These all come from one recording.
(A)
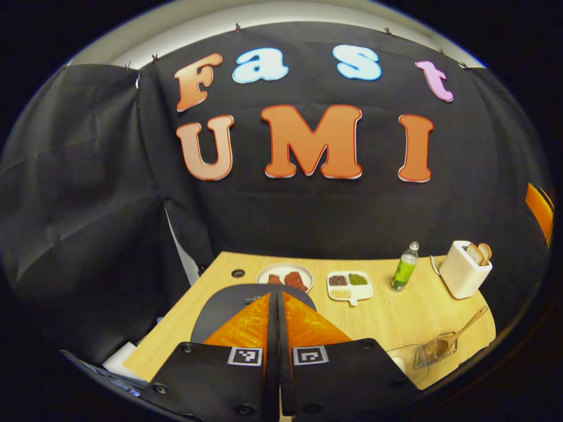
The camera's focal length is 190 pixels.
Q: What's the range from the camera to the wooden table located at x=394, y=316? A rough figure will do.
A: ~16 inches
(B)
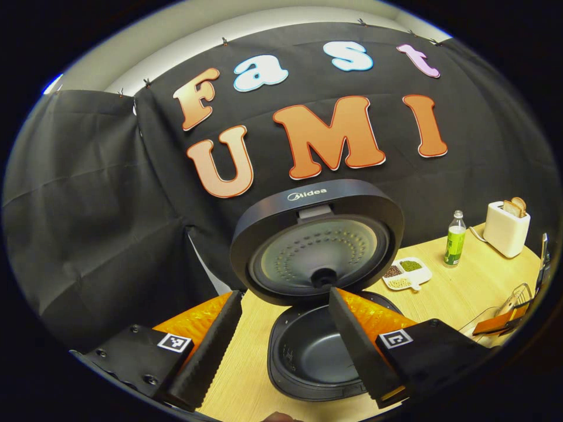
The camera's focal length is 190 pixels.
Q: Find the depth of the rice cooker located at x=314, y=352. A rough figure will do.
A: ~11 inches
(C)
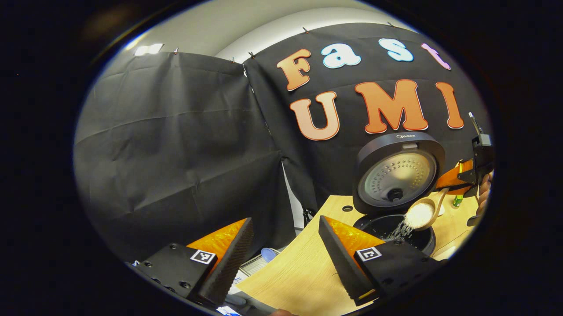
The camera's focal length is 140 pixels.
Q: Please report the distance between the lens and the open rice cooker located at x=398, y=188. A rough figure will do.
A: ~10 inches
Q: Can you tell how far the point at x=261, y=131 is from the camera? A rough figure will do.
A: ~40 inches
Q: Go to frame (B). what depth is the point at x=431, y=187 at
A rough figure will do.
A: ~22 inches
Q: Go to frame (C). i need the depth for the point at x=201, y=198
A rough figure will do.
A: ~21 inches
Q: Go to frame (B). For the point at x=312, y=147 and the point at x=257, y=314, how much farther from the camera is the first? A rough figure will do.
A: ~5 inches
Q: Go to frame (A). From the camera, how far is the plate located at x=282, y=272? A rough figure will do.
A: ~28 inches
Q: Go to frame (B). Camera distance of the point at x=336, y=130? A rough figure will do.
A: ~23 inches
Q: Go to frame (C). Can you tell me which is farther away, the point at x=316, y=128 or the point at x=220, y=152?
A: the point at x=316, y=128
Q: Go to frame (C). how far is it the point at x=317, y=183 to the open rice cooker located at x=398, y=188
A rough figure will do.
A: ~33 inches
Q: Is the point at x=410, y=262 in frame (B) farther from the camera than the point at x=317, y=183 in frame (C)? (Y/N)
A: N
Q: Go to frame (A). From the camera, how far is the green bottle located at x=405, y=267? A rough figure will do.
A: ~19 inches
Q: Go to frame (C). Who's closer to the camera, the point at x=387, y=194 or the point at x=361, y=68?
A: the point at x=387, y=194
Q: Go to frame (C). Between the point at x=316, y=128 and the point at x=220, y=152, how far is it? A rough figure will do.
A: ~24 inches
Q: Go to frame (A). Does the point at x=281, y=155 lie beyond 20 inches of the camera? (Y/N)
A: Y
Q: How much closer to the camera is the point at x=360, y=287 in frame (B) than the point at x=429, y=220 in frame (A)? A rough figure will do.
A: 12 inches
